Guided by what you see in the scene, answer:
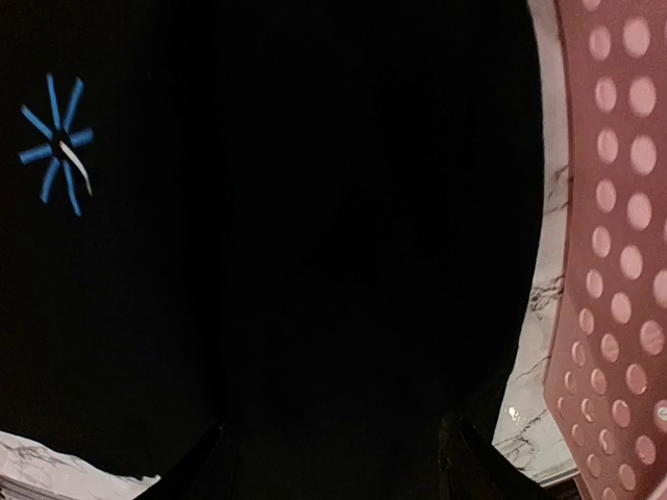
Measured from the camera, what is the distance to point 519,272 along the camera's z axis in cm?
12.0

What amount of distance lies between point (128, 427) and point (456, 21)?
0.733 ft

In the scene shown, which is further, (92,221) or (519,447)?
(519,447)

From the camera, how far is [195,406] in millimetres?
140

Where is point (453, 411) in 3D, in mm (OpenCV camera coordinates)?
(54, 75, 144)

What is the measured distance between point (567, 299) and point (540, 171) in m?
0.05

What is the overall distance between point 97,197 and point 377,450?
163 millimetres

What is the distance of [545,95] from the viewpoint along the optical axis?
9.7 centimetres

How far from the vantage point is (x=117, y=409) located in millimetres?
142

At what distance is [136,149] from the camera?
0.10 m

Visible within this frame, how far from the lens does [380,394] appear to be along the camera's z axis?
13.9cm

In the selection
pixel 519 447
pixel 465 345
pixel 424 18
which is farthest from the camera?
pixel 519 447

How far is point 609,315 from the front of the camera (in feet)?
0.29

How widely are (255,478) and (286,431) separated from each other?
4.7 centimetres

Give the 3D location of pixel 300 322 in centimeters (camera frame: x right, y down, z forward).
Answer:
(-1.2, 2.7, 12.6)

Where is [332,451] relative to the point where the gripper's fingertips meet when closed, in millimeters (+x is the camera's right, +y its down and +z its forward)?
(-2, 45, 60)

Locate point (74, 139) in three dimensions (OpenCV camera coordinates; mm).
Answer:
(-93, -39, 99)

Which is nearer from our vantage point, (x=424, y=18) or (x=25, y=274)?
(x=424, y=18)

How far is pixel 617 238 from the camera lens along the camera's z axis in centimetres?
8.2

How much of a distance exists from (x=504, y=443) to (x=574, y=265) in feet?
0.36

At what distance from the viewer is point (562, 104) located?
0.10m

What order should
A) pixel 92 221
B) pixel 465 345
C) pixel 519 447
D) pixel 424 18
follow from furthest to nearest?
1. pixel 519 447
2. pixel 465 345
3. pixel 92 221
4. pixel 424 18

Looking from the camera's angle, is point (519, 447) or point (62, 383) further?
point (519, 447)

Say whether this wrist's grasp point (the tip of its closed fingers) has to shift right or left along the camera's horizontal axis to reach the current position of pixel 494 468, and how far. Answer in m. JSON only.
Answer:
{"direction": "right", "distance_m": 0.033}

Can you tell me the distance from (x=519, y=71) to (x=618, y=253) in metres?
0.06

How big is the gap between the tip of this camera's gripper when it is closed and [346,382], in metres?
0.04

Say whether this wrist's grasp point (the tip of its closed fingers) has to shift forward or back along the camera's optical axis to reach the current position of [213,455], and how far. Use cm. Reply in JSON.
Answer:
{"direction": "back", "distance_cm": 2.1}
